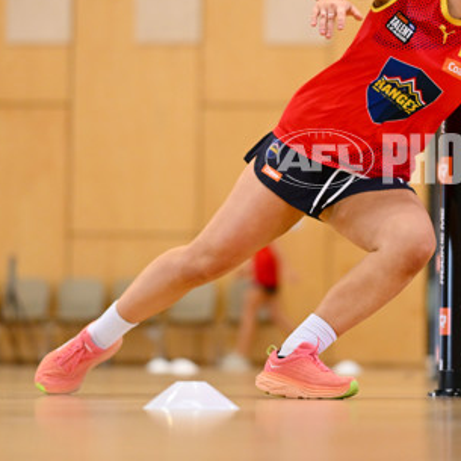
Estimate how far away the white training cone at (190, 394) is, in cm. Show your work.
Opposite edges: (143, 407), (238, 407)
True span ≈ 25.9 cm
Span in pixels = 238 − 143 = 95 px
Focal length ≈ 2410 px
Distance = focal length × true span ÷ span in pixels = 2410 × 25.9 ÷ 95 = 657.0 cm
